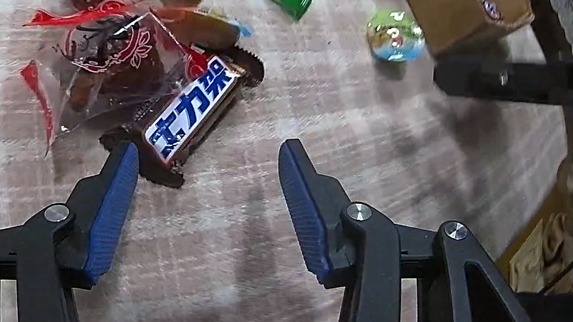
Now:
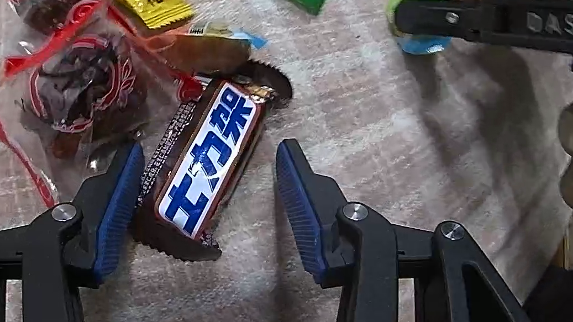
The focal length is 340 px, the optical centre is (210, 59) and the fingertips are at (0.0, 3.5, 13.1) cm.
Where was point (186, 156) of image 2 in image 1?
[174, 100]
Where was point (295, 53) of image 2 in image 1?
[274, 45]
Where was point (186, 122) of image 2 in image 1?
[180, 79]
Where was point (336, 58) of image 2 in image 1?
[307, 56]
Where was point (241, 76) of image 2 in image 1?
[227, 56]
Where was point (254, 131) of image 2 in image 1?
[229, 94]
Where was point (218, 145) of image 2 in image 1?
[200, 97]
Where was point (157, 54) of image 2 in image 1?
[169, 31]
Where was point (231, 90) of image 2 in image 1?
[218, 62]
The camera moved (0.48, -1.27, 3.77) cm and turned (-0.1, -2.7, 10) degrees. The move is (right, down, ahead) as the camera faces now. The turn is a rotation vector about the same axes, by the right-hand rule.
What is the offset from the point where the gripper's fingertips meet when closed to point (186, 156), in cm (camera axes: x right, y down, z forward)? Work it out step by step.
Same point in image 1: (174, 100)
Lens distortion: small
With the camera's turn undone = (174, 100) rotated by (0.1, 2.7, -10) degrees = (198, 103)
Disparity in y = 103 - 156 = -53 px
Pixels from centre = 103 - 59 = 44 px
Depth = (focal length · move down - pixels from centre · move ahead) / disparity = (340 · (-1.27) - 44 · 3.77) / (-53) = (-431.8 - 165.88) / (-53) = -597.68 / (-53) = 11.3 cm
Right of the camera = (x - centre x) · depth / focal length = (186 - 210) · 11.3 / 340 = -0.8 cm
Down from the camera = (y - centre y) · depth / focal length = (156 - 59) · 11.3 / 340 = 3.2 cm
From the fingertips = (right, down, depth) - fingertips = (-0.8, 3.2, 11.3) - (0.0, 3.5, 13.1) = (-0.8, -0.3, -1.8) cm
Would closing now pinch that exact spot? yes
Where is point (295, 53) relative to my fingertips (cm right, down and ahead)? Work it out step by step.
Same point in image 1: (274, 45)
Lens distortion: small
With the camera's turn undone = (274, 45) rotated by (0.1, 2.7, -10) degrees = (287, 32)
Disparity in y = 32 - 53 = -21 px
Pixels from centre = 32 - 59 = -27 px
Depth = (focal length · move down - pixels from centre · move ahead) / disparity = (340 · (-1.27) - (-27) · 3.77) / (-21) = (-431.8 - (-101.79)) / (-21) = -330.01 / (-21) = 15.7 cm
Right of the camera = (x - centre x) · depth / focal length = (295 - 210) · 15.7 / 340 = 3.9 cm
Down from the camera = (y - centre y) · depth / focal length = (53 - 59) · 15.7 / 340 = -0.3 cm
From the fingertips = (right, down, depth) - fingertips = (3.9, -0.3, 15.7) - (0.0, 3.5, 13.1) = (3.9, -3.8, 2.6) cm
Would closing now pinch that exact spot? no
